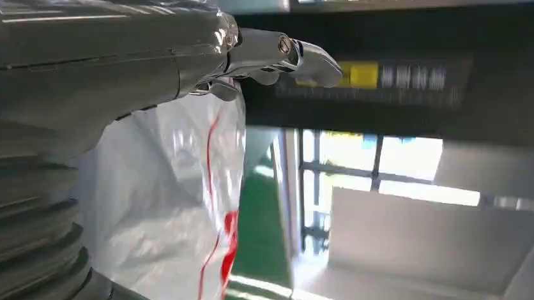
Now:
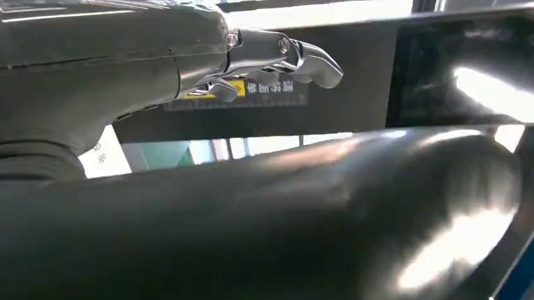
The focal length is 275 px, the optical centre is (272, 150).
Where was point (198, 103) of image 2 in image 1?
[314, 91]
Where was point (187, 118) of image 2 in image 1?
[300, 107]
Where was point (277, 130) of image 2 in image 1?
[408, 134]
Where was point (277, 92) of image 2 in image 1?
[420, 86]
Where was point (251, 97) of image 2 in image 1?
[383, 90]
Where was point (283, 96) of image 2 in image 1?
[426, 92]
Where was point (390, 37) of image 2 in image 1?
out of view
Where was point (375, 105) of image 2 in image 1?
out of view
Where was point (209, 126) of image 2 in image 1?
[323, 120]
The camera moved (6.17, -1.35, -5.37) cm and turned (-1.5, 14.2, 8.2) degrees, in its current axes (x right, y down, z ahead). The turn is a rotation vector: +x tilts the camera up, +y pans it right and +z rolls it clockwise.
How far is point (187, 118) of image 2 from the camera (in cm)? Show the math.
In image 1: (300, 107)
Lens distortion: small
With the camera's turn undone = (300, 107) rotated by (1.5, -14.2, -8.2) degrees = (225, 101)
Parallax in x = 225 - 187 = 38 px
Pixels from centre = 225 - 272 = -47 px
Depth = (focal length · move right - pixels from centre · move ahead) / parallax = (275 · 6.17 - (-47) · (-5.37)) / 38 = (1696.75 - 252.39) / 38 = 1444.36 / 38 = 38.0 cm
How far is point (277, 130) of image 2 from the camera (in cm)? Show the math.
In image 1: (408, 134)
Lens distortion: small
With the camera's turn undone = (408, 134) rotated by (1.5, -14.2, -8.2) degrees = (328, 115)
Parallax in x = 328 - 277 = 51 px
Pixels from centre = 328 - 272 = 56 px
Depth = (focal length · move right - pixels from centre · move ahead) / parallax = (275 · 6.17 - 56 · (-5.37)) / 51 = (1696.75 - (-300.72)) / 51 = 1997.47 / 51 = 39.2 cm
